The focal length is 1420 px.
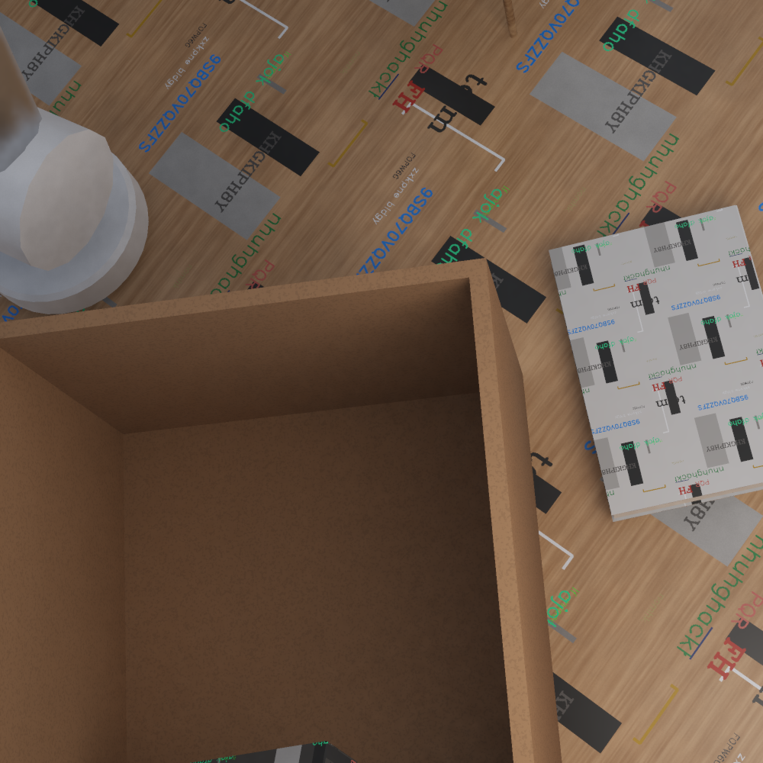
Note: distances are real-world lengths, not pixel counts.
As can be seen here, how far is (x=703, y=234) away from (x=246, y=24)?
39.7 cm

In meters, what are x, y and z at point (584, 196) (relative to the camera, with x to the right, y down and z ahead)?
(0.145, -0.132, 1.015)

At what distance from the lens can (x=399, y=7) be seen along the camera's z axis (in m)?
1.088

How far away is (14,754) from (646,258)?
1.687ft

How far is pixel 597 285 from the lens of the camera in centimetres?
97.0

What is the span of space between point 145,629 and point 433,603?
20.1 centimetres

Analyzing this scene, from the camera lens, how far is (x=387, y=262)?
1.029m

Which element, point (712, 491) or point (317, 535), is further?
point (317, 535)

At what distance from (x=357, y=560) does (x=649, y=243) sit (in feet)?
0.964

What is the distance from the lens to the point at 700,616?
3.010 ft

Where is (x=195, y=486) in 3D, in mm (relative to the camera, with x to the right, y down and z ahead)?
(-131, 74, 1004)

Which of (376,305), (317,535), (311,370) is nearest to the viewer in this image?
(376,305)

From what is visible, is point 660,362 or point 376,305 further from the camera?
point 660,362

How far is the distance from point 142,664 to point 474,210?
1.299 feet

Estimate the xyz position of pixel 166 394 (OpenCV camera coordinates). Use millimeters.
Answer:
(-142, 9, 943)

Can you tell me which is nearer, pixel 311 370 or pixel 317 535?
pixel 311 370

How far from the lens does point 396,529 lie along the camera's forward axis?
3.176 feet

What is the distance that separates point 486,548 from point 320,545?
0.114 m

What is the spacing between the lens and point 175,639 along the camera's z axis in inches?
38.38

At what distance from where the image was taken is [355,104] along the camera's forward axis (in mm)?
1071

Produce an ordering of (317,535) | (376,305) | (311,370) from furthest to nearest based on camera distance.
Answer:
(317,535) > (311,370) > (376,305)

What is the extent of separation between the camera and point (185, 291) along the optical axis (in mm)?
1053

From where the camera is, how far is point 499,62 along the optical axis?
105.9 cm
